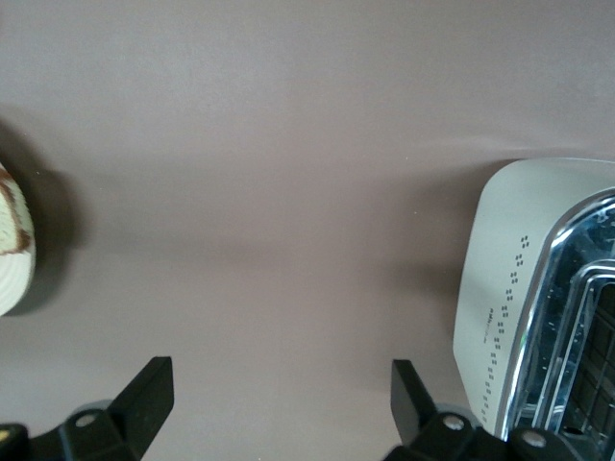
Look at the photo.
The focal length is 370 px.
**Question:** From the fingertips, how far forward (along the gripper axis) is the toaster located at (509, 288)?
Options: 96 mm | 150 mm | 237 mm
**Answer:** 96 mm

**Question:** Where does the toaster located at (509, 288) sit laterally compared with the fingertips?
Options: 152 mm right | 152 mm left
**Answer:** 152 mm right

